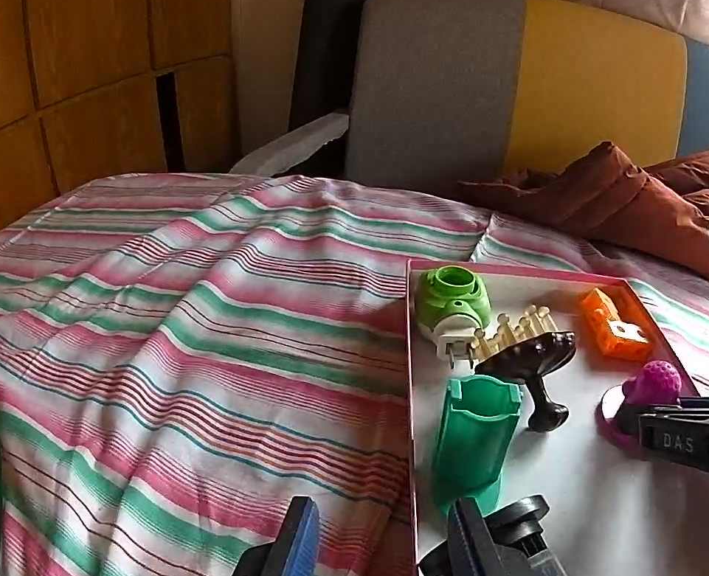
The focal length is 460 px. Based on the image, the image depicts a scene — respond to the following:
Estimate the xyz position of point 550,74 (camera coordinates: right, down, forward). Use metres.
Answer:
(0.404, -0.487, 0.850)

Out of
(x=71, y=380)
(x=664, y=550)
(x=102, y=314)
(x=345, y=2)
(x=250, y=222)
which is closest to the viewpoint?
(x=664, y=550)

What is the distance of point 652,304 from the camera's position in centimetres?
35.0

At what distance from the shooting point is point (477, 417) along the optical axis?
0.18 meters

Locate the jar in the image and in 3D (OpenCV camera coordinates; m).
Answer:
(522, 529), at (0.061, 0.085, 0.139)

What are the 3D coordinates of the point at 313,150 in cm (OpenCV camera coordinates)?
(-8.4, -28.7, 90.6)

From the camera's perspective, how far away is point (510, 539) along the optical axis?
0.445 feet

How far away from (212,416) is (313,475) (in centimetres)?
8.0

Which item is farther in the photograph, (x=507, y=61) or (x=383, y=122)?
(x=383, y=122)

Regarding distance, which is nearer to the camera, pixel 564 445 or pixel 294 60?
pixel 564 445

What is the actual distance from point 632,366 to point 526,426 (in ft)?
0.37

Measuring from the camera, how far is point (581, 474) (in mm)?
209

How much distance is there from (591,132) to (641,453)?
84.9cm

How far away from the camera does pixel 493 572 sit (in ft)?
0.24

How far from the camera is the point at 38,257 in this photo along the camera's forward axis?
1.586ft

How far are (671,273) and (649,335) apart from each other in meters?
0.20

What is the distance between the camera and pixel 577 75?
82.7 centimetres

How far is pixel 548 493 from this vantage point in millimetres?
201
